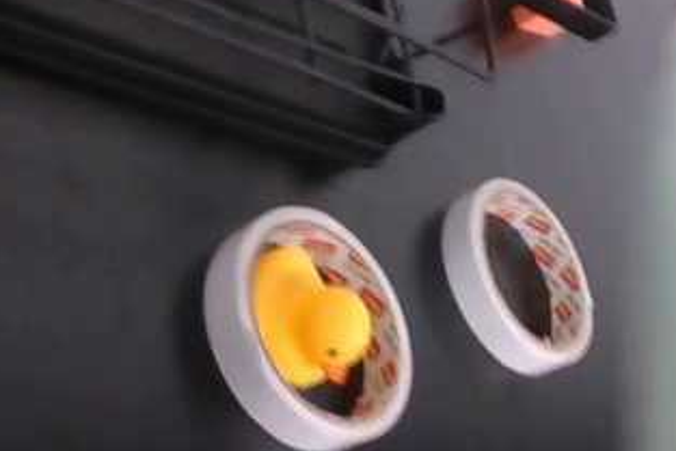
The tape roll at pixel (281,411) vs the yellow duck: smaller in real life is the yellow duck.
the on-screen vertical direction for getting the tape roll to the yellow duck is up
